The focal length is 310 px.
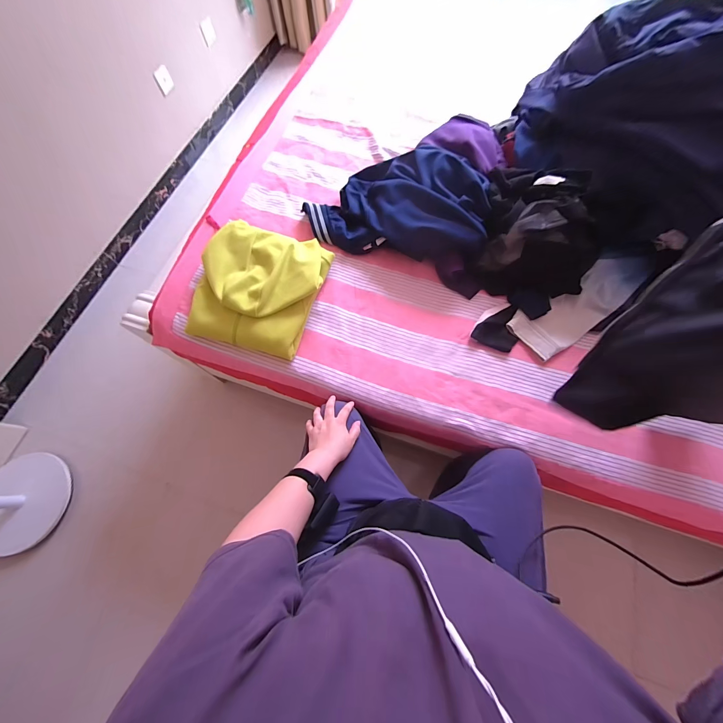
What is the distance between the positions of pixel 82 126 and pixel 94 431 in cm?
135.3

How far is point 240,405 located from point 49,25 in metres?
1.468

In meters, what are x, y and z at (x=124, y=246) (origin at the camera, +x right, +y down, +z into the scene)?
(-1.110, -0.537, 1.427)

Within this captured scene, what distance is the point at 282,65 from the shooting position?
1890mm

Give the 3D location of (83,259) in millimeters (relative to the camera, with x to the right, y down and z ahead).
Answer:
(-1390, -508, 1525)

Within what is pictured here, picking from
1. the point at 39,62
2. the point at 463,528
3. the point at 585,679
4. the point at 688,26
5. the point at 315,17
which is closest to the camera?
the point at 585,679

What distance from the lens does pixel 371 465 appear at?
0.616m

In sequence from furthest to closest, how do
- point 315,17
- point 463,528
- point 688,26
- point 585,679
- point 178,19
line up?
1. point 315,17
2. point 178,19
3. point 688,26
4. point 463,528
5. point 585,679

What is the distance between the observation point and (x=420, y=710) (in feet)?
0.622

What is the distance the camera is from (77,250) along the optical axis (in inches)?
57.85

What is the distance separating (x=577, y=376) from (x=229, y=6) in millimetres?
2272

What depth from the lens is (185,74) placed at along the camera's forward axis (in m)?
1.454

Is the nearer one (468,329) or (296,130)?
(468,329)

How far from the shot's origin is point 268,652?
0.688 feet

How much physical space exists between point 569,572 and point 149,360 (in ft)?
6.789

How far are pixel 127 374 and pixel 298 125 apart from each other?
148.8 cm

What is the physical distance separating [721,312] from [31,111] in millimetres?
1872

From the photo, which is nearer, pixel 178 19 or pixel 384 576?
pixel 384 576

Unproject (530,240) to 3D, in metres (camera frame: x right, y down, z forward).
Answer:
(0.388, -0.279, 0.701)

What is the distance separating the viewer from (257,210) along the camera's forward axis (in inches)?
35.15

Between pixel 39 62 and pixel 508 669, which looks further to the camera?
pixel 39 62

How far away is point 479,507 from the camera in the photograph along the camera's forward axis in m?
0.572

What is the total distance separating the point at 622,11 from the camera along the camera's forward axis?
2.065 feet
